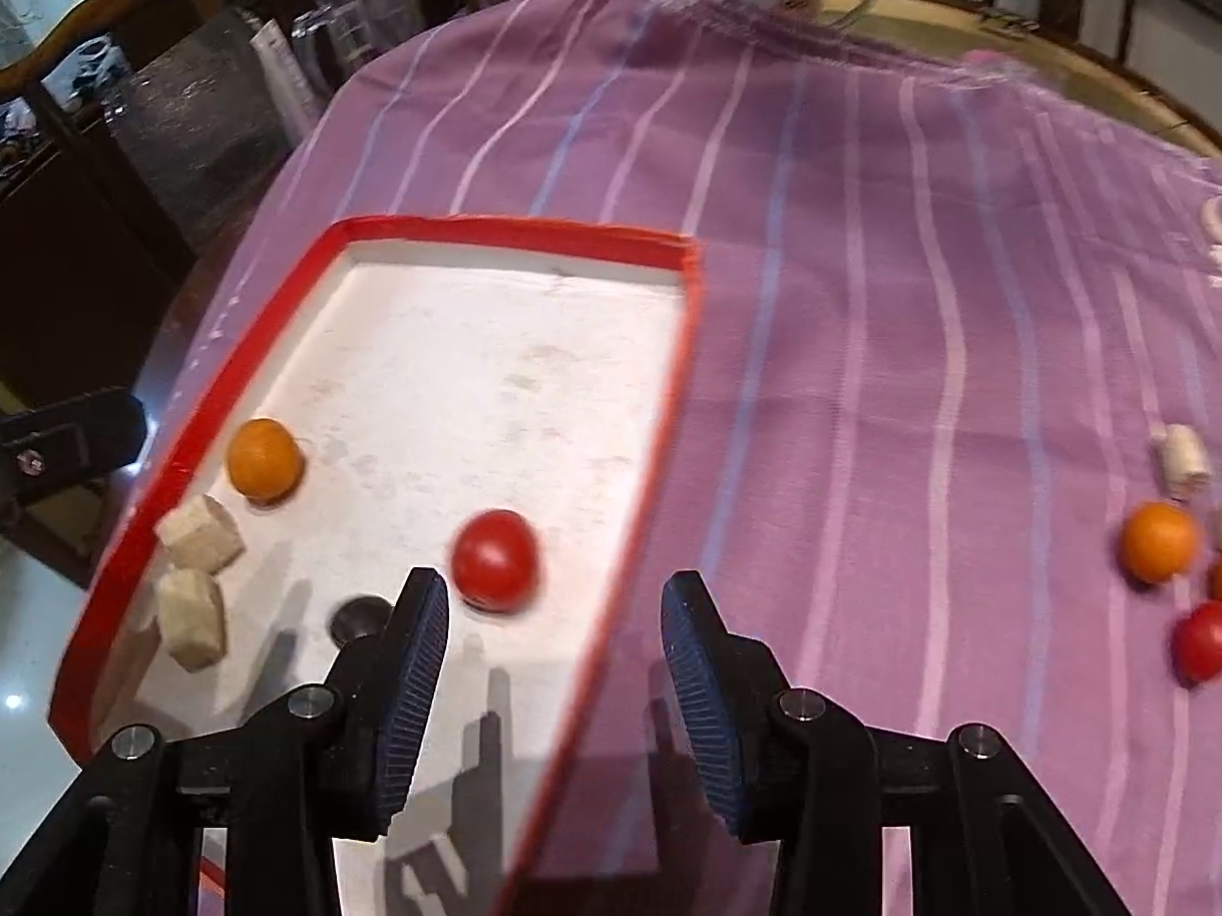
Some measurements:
### To get to the red tomato located at (495,545), does the tray located at (450,369) need to travel up or down in the frame?
Down.

### if the fingers only open to 60 millimetres, is the red tomato located at (495,545) narrow enough for them? Reply YES or NO.
YES.

### right or left: where does the tray located at (450,369) have to go to get to the orange located at (261,459)?
Left.

### right or left: where does the orange located at (261,459) have to go to get to the red tomato located at (495,545)?
Right.

